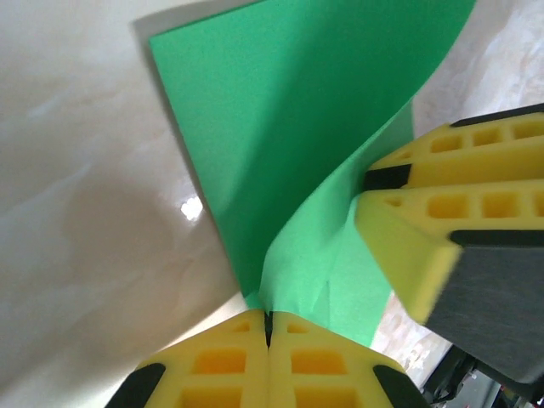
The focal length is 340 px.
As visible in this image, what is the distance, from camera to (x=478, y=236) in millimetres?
78

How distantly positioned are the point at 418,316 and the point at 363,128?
62 mm

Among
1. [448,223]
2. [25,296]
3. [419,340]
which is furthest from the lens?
[419,340]

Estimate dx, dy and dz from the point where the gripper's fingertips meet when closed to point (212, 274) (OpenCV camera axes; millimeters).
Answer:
(-16, -15, 0)

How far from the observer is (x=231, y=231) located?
0.300 feet

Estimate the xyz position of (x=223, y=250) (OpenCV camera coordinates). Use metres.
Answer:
(-0.012, 0.012, 0.093)

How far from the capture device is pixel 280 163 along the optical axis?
0.309ft

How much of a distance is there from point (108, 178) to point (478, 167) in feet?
0.342

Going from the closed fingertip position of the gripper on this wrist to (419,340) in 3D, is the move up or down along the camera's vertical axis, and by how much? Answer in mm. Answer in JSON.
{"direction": "down", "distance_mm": 65}

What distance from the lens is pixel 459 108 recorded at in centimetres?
15.9

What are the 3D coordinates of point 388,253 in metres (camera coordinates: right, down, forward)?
(0.038, 0.014, 0.102)

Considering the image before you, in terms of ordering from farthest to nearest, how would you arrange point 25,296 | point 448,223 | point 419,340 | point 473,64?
point 419,340, point 473,64, point 448,223, point 25,296

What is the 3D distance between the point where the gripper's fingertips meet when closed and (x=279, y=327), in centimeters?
1.6

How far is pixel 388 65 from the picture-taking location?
0.112 metres

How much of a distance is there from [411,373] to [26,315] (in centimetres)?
28.5

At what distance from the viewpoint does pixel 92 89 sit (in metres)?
0.060

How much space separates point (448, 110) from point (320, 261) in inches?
3.83

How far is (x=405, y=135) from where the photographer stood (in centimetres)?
13.3

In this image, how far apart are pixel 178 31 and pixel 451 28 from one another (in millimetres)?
112

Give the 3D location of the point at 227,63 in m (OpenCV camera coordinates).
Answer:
(-0.009, -0.032, 0.075)

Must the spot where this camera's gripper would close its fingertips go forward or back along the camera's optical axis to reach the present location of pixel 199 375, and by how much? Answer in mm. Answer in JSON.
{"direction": "back", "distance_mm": 34}

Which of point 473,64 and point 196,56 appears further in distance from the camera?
point 473,64

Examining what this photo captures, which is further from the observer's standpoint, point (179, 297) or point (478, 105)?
point (478, 105)

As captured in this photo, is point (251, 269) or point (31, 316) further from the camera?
point (251, 269)

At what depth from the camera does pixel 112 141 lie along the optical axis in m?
0.065

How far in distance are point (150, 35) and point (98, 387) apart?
0.082 meters

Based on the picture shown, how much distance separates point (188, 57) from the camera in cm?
6.9
